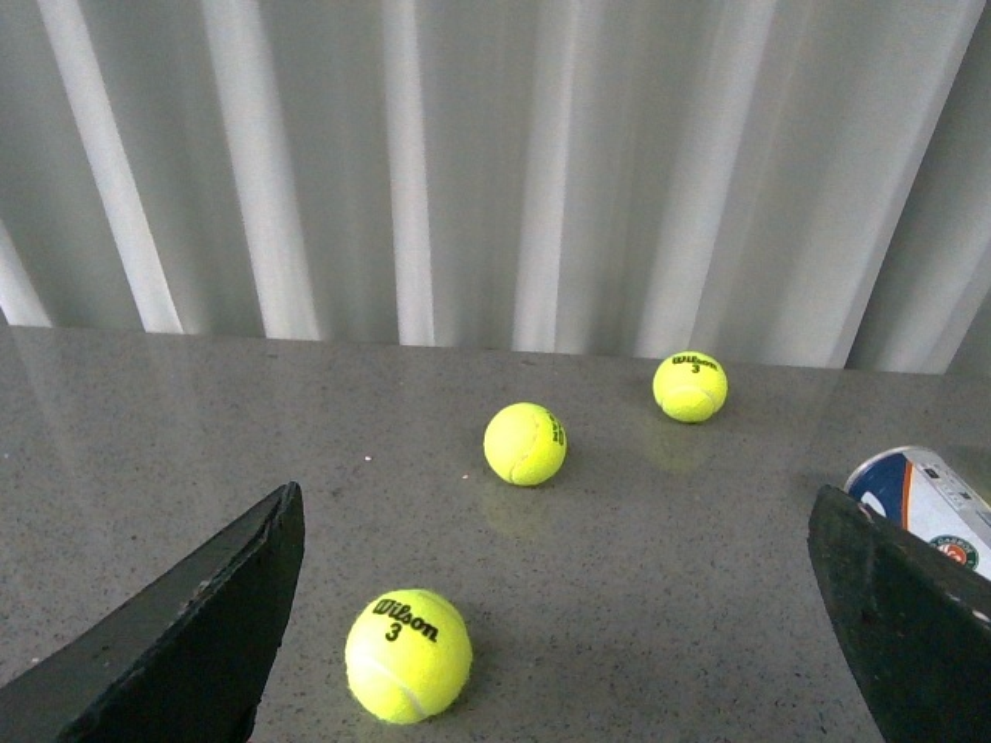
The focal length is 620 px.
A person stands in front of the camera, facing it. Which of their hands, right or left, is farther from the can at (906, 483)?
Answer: right
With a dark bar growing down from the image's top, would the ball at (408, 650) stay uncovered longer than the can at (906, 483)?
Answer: yes
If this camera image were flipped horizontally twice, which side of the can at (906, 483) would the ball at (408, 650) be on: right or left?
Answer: left
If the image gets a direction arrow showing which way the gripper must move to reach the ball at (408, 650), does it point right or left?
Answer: left
